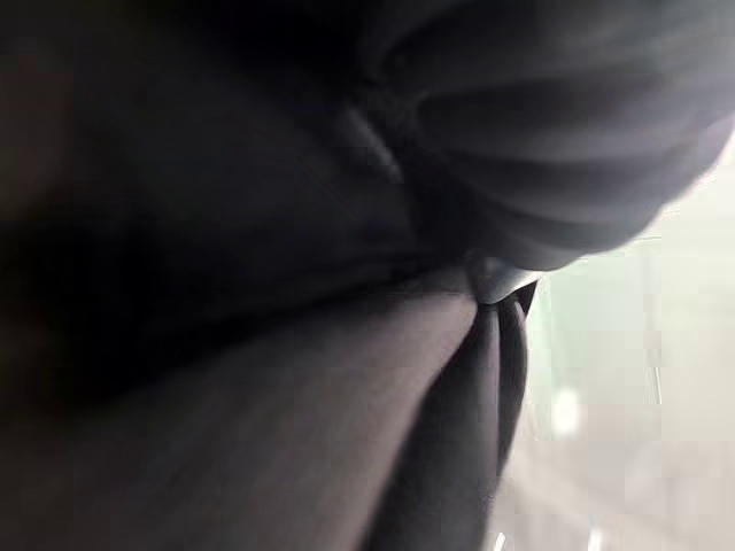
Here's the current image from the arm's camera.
(1) Estimate depth: the point at 428,132. Answer in cm. Tell me briefly.
Solution: The point at 428,132 lies at roughly 8.1 centimetres from the camera.
(2) Estimate depth: the point at 40,23. Answer in cm. Tell me briefly.
Solution: The point at 40,23 lies at roughly 6.6 centimetres from the camera.
(3) Estimate depth: the point at 598,85. Answer in cm. Tell me briefly.
Solution: The point at 598,85 lies at roughly 6.0 centimetres from the camera.
(4) Estimate depth: the point at 125,207. Answer in cm. Tell me briefly.
Solution: The point at 125,207 lies at roughly 7.4 centimetres from the camera.
(5) Estimate depth: the point at 557,103. Answer in cm. Tell me briefly.
Solution: The point at 557,103 lies at roughly 6.5 centimetres from the camera.
